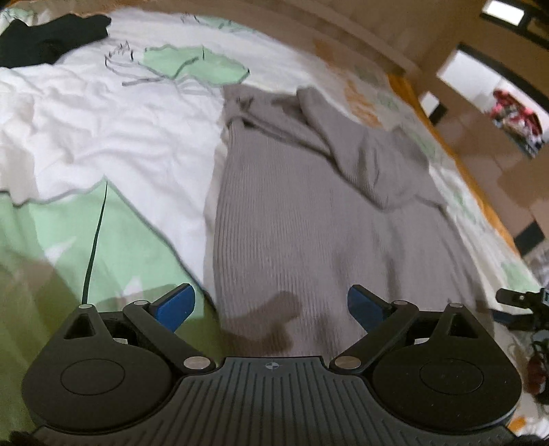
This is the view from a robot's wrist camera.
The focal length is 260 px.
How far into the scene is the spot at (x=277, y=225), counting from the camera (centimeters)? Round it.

The depth is 21 cm.

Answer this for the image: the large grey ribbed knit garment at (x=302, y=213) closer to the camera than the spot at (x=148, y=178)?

No.

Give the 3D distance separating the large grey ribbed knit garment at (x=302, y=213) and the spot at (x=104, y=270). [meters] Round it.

~0.17 m

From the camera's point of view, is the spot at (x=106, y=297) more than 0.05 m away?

Yes.

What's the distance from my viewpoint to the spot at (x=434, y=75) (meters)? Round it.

The camera is 0.96 m from the spot at (x=434, y=75).

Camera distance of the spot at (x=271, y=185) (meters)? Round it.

0.24 m from the camera.

